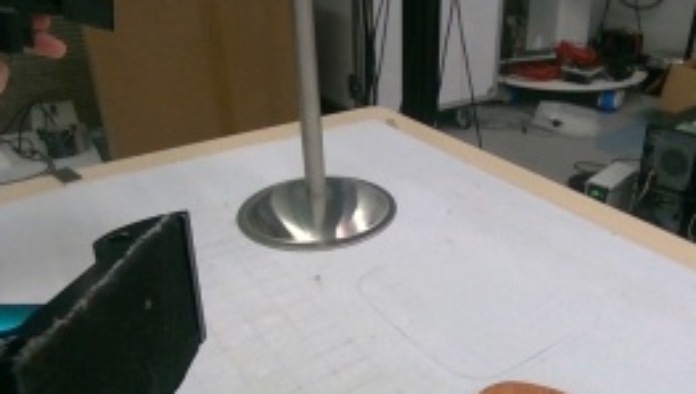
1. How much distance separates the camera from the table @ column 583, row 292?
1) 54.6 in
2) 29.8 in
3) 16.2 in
3
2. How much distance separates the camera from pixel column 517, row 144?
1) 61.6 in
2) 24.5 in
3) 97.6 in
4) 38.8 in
3
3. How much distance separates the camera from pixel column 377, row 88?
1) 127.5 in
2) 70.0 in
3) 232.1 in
2
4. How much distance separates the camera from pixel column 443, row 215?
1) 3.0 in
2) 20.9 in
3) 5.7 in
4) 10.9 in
2
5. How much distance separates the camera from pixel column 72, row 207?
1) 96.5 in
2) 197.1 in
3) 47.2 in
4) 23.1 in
4
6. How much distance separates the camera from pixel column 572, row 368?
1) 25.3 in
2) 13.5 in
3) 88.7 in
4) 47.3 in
2
